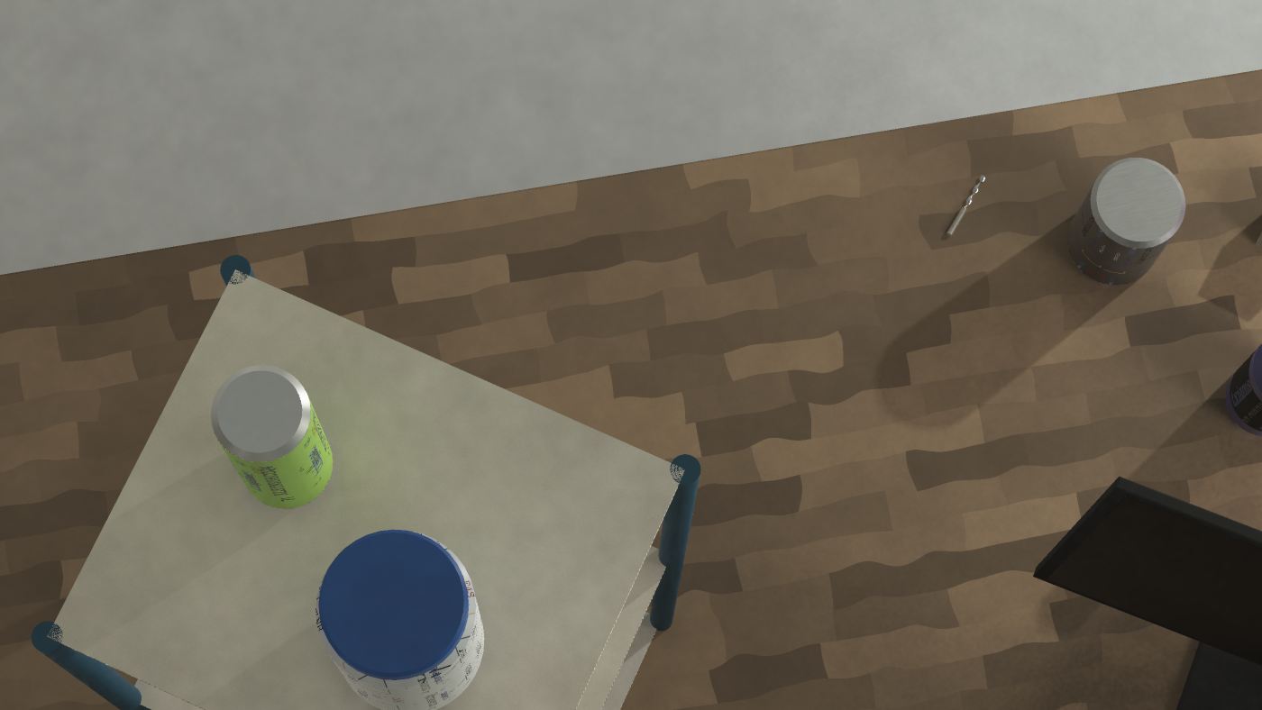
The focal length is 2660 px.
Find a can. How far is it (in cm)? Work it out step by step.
Position in the image: (272, 436)
Edge pixels: (230, 458), (315, 415)
Apparent span = sqrt((315 - 230)**2 + (458 - 415)**2) = 95 px
True span ~ 5.0 cm
Depth = focal length * true span / apparent span = 2660 * 5.0 / 95 = 140.0 cm
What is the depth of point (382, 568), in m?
1.384
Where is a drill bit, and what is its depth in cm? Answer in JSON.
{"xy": [964, 208], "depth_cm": 216.1}
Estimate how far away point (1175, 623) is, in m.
1.931
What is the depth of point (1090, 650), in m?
2.075
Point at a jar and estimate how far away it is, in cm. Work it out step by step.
Position in the image: (401, 621)
Edge pixels: (323, 642), (476, 602)
Apparent span = sqrt((476 - 323)**2 + (642 - 602)**2) = 158 px
True span ~ 8.2 cm
Depth = focal length * true span / apparent span = 2660 * 8.2 / 158 = 138.1 cm
